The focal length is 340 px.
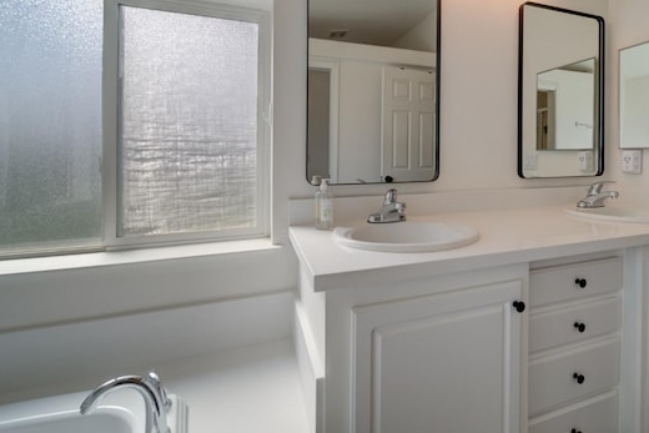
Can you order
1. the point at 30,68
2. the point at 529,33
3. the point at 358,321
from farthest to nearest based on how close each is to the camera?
the point at 529,33, the point at 30,68, the point at 358,321

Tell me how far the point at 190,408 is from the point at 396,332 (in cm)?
69

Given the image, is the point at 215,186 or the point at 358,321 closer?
the point at 358,321

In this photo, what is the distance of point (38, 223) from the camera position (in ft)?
4.28

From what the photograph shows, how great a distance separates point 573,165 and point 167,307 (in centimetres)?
205

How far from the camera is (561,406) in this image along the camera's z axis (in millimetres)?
1135

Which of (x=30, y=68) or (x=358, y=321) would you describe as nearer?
(x=358, y=321)

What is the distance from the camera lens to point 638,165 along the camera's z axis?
168 cm

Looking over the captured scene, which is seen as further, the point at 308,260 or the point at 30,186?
the point at 30,186

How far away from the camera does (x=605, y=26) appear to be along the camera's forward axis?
1.76 metres

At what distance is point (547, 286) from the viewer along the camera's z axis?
106cm

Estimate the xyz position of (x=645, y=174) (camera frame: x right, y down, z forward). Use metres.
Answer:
(1.66, -0.22, 1.66)

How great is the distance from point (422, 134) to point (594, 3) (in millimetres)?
1343

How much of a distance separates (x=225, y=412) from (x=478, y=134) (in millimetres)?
1509

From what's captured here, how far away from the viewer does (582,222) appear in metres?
1.29

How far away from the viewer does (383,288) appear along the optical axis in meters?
0.87

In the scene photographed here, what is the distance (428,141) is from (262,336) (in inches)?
42.5

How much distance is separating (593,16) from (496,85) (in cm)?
79

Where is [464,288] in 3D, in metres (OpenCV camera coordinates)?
(0.39, 0.20, 0.93)

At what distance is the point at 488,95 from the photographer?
1.57 metres

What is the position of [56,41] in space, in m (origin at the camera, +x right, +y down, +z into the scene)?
(-0.96, -0.63, 1.27)

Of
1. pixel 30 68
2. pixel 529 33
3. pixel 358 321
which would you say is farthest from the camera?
pixel 529 33

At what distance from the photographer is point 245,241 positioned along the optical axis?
148cm
